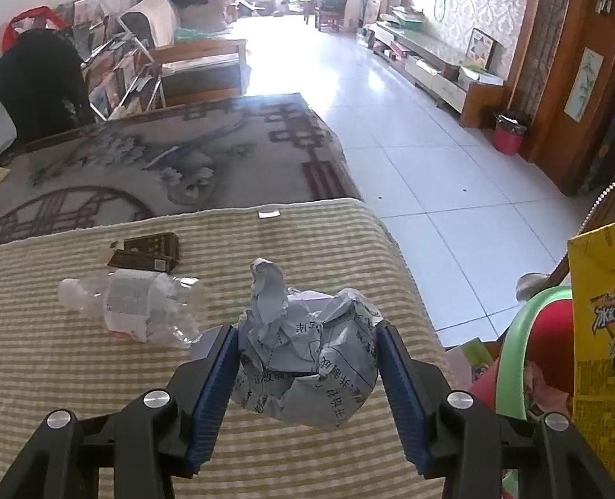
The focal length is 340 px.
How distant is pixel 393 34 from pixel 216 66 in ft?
6.82

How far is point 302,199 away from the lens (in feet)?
1.42

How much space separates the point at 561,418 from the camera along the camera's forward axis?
0.197 feet

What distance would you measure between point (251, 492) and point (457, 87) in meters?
2.63

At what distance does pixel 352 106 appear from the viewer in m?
2.34

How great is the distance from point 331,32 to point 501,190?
3575 millimetres

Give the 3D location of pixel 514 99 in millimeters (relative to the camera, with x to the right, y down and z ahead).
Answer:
(1489, -1080, 1973)

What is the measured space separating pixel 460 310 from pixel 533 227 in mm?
784

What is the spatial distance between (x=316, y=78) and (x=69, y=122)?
2376 mm

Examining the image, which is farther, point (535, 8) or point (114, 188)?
point (535, 8)

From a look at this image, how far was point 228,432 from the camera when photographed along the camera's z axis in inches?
9.44

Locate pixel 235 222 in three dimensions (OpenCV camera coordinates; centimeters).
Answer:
(-8.4, -3.1, 39.6)

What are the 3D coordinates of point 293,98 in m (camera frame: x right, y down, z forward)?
(-0.028, -0.304, 0.645)

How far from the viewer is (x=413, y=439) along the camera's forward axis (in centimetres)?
7.2

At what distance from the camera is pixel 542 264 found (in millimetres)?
1360

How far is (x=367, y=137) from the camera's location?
2.02 m

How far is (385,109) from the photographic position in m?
2.32

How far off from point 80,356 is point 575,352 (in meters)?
0.37

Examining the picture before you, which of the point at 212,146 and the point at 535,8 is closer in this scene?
the point at 212,146

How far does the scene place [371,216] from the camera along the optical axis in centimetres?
41.4

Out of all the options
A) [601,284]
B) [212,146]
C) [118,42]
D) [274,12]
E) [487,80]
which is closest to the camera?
[601,284]

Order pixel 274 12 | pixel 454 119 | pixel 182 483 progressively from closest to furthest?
1. pixel 182 483
2. pixel 454 119
3. pixel 274 12
